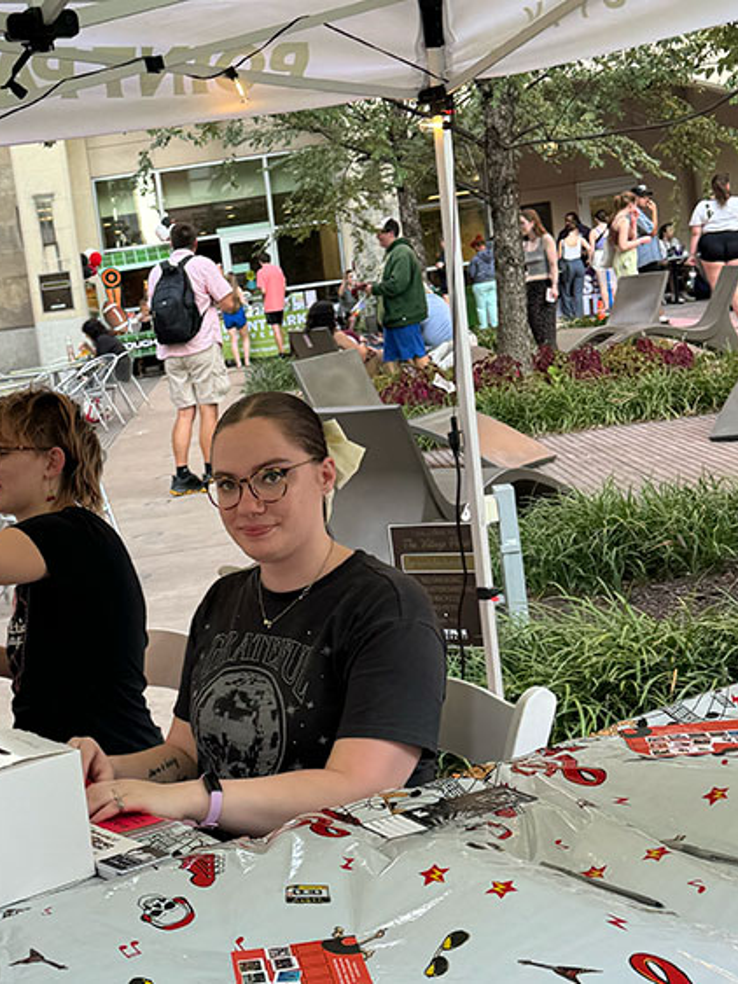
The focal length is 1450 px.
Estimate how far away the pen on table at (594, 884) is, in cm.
189.3
